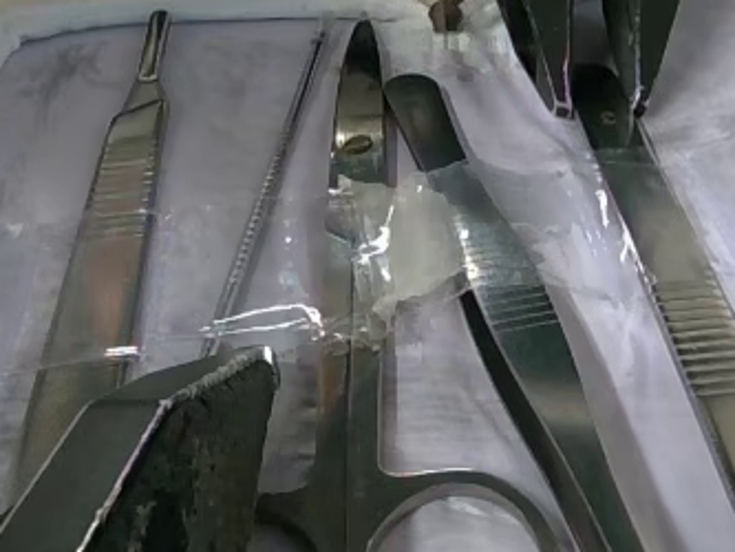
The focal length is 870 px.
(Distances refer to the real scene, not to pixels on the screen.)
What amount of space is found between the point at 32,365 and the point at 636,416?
7.4 cm

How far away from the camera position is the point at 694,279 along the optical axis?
0.354 ft

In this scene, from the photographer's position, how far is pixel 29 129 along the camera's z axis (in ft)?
0.501

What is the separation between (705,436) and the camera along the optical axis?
9.2 centimetres

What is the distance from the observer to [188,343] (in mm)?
113

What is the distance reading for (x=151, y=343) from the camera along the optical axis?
0.374 feet

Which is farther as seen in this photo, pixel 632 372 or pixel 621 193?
pixel 621 193

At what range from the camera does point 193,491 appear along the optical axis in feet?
0.256

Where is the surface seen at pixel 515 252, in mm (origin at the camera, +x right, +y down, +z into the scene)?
(20, -3, 116)

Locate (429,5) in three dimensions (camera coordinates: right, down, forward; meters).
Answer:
(0.012, -0.051, 0.168)

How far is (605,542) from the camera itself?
8.5cm

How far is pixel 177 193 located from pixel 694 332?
7.8cm

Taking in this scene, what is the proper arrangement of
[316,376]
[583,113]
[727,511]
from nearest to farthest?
1. [727,511]
2. [316,376]
3. [583,113]

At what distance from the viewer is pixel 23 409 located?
0.109 metres

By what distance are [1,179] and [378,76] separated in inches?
2.42

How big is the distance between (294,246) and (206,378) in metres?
0.037

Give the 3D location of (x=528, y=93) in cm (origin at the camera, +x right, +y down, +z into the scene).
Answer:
(2.7, -3.0, 14.3)

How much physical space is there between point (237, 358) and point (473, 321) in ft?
0.096

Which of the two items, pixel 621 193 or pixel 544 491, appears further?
pixel 621 193

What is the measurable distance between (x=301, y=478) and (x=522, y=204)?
2.02 inches

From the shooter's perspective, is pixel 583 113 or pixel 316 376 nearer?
pixel 316 376

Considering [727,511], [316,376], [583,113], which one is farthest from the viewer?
[583,113]

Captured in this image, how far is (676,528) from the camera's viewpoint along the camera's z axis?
0.085m
